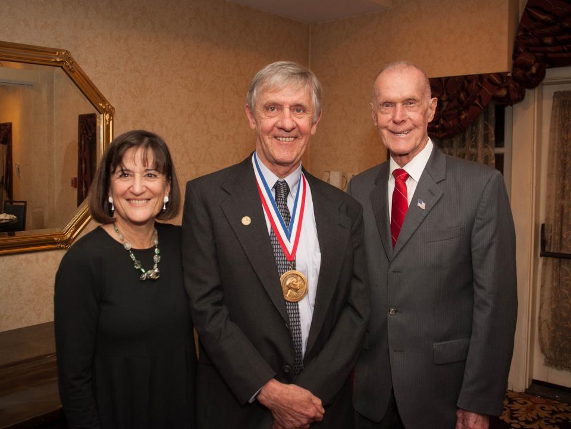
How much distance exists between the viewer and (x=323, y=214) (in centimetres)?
183

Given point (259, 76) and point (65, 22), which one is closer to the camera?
point (259, 76)

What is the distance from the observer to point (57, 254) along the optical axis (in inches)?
132

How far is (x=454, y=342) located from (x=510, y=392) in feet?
9.30

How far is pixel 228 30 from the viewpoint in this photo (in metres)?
4.41

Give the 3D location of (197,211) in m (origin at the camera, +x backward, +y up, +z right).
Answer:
(-1.71, 0.01, -0.30)

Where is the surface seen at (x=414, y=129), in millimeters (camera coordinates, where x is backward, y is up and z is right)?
(-2010, 334, 509)

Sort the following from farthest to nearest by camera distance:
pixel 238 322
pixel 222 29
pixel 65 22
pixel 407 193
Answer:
1. pixel 222 29
2. pixel 65 22
3. pixel 407 193
4. pixel 238 322

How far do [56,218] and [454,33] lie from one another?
3328 mm

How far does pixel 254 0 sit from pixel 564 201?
120 inches

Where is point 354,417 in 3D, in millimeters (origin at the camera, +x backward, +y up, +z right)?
(-2049, -815, 276)

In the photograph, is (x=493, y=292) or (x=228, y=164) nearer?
(x=493, y=292)

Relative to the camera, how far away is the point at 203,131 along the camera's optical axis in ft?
14.0

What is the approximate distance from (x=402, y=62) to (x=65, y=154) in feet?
7.50

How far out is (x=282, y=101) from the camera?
1752 mm

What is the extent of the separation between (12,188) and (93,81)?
914mm

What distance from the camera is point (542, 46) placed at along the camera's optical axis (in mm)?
3723

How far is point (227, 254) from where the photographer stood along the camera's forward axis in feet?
5.50

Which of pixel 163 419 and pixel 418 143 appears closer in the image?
pixel 163 419

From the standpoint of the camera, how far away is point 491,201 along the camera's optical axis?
1834 mm

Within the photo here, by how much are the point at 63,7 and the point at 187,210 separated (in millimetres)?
2282

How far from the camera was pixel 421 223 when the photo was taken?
6.20 ft

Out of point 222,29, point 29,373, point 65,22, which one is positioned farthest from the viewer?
point 222,29
